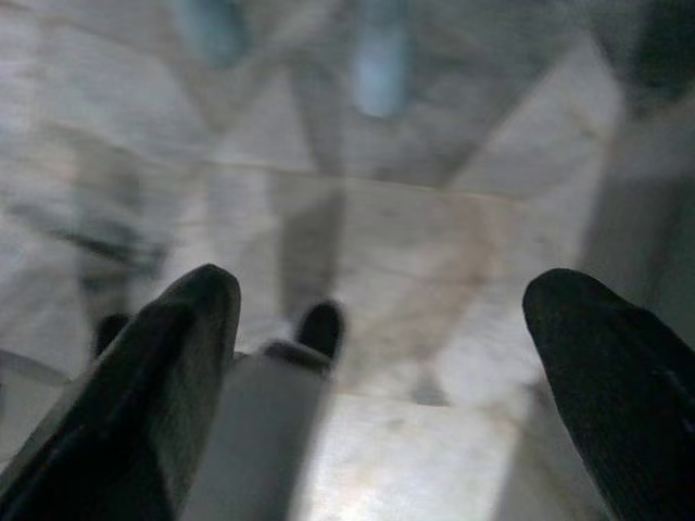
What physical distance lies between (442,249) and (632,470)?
2.003ft

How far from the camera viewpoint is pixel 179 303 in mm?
76

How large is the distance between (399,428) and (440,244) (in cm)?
27.5

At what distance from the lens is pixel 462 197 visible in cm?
67.9

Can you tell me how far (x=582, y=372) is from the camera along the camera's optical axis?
8.0 centimetres

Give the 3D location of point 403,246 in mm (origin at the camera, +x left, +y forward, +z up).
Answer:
(-82, 664, 17)

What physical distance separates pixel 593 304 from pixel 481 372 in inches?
24.36

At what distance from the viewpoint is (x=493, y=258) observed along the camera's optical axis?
2.208 feet

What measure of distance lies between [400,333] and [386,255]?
117 millimetres

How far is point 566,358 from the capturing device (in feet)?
0.282

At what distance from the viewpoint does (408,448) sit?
643 mm

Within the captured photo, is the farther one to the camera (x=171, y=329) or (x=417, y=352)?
(x=417, y=352)

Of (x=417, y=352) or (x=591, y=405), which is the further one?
(x=417, y=352)

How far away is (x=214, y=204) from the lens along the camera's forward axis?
2.154 ft

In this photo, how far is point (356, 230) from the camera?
2.171 ft

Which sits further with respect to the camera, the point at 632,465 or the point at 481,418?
the point at 481,418

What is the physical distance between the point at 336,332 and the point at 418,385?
0.147 meters

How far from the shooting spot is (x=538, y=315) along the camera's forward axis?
98 mm

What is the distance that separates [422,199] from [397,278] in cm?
12.6

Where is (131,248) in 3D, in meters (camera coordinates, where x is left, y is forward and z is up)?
(0.316, 0.648, 0.015)

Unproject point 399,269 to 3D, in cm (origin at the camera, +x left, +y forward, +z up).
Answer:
(-7.5, 66.1, -1.7)
